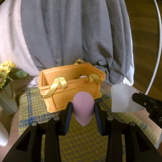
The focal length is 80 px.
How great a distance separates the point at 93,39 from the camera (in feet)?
1.328

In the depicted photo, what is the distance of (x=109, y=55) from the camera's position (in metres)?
0.457

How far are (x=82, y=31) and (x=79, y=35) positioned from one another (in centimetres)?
8.7

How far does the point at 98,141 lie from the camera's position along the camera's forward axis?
194 millimetres

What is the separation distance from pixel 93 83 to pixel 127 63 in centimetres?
30.4

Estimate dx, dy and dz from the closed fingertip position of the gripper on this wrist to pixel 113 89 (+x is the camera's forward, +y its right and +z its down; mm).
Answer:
(42, 75, -23)

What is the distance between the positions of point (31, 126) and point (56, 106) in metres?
0.265

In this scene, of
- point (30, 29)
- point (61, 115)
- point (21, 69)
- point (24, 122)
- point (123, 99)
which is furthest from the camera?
point (21, 69)

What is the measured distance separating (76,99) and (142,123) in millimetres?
344

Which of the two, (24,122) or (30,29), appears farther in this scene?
(30,29)

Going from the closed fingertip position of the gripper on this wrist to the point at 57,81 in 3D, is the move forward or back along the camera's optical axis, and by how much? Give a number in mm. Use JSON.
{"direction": "forward", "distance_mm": 123}

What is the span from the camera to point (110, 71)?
0.522m

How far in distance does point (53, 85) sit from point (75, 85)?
8.5cm

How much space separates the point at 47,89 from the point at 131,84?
1.860 ft

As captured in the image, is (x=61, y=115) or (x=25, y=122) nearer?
(x=61, y=115)

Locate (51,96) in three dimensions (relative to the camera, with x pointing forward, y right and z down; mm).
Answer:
(272, -111, 57)

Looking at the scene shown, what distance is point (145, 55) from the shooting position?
1.148ft

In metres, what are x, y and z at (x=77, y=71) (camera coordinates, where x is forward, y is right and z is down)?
(0.458, -0.019, -0.059)

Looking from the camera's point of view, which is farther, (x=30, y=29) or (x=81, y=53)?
(x=81, y=53)

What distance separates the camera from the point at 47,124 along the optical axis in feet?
0.207

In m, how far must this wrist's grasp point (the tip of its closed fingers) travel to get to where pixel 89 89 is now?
0.216

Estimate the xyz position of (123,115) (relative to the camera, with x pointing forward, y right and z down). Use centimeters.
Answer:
(28.1, 19.3, 15.4)

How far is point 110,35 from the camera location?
37.5 cm

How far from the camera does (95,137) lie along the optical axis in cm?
21.1

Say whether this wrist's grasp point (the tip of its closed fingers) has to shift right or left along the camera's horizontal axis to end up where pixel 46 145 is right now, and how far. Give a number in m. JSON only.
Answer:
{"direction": "left", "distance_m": 0.031}

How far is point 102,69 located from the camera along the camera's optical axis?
21.48 inches

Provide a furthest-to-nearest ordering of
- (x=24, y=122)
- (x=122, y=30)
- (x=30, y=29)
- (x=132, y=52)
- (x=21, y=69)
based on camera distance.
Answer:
1. (x=132, y=52)
2. (x=21, y=69)
3. (x=122, y=30)
4. (x=30, y=29)
5. (x=24, y=122)
